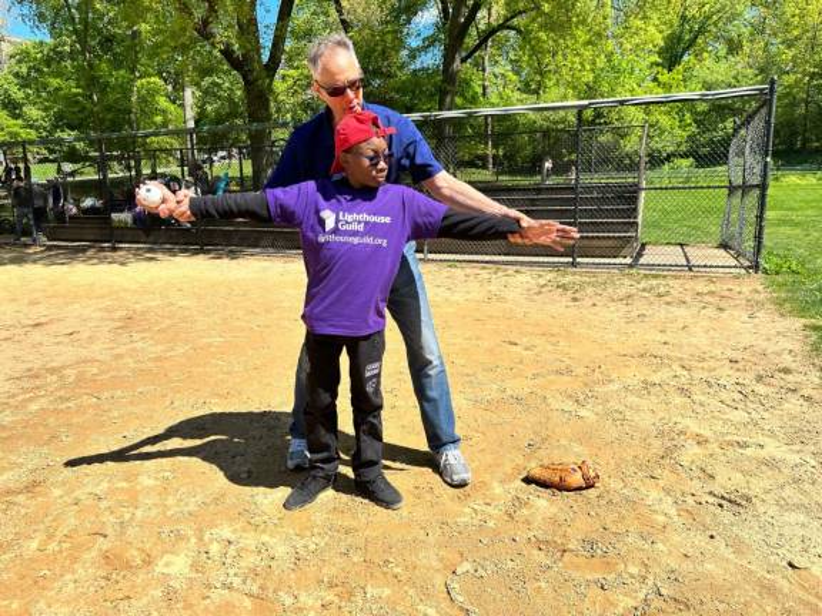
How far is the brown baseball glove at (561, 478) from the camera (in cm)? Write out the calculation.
Edges: (525, 481), (598, 474)
Actual span: about 37.0 cm
Apparent span = sqrt((598 - 525)^2 + (481 - 474)^2) = 73 px
Focal length: about 670 px
Distance from the camera = focal length * actual span / apparent span = 670 * 37.0 / 73 = 339.6 cm
